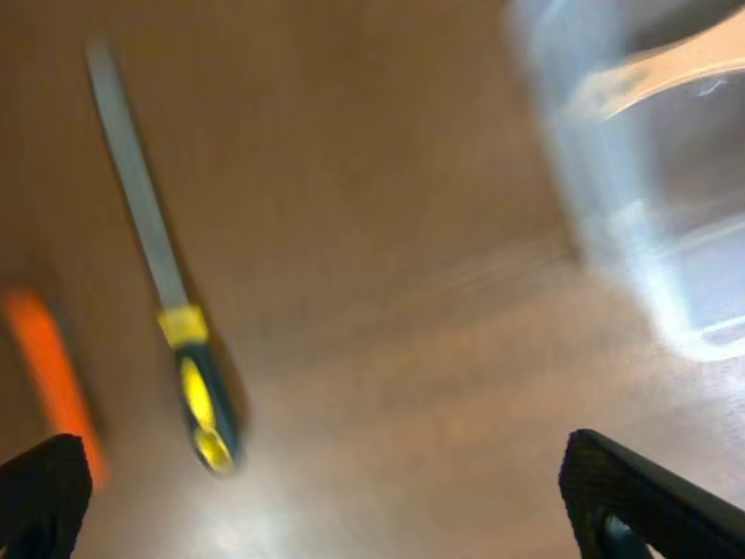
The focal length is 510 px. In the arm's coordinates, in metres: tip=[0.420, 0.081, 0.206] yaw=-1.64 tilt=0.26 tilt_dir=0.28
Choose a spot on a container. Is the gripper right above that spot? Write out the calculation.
Container: pixel (691, 173)
Spot straight below the gripper: (360, 261)
Error right in the picture ≈ 0.187 m
Error up in the picture ≈ 0.056 m
Picture right, in the arm's axes = (cos(yaw), sin(yaw)) = (cos(-1.64), sin(-1.64)) = (-0.069, -0.998)
Picture up, in the arm's axes = (-sin(yaw), cos(yaw)) = (0.998, -0.069)
Move = error right × picture right + error up × picture up = 0.187 × (-0.069, -0.998) + 0.056 × (0.998, -0.069) = (0.043, -0.190) m
Goal = tip + move = (0.420, 0.081) + (0.043, -0.190) = (0.463, -0.109) m
Distance to move = √(0.043² + (-0.190)²) = 0.195 m
Lined up (within 0.02 m)? 0.195 ≥ 0.02, so no
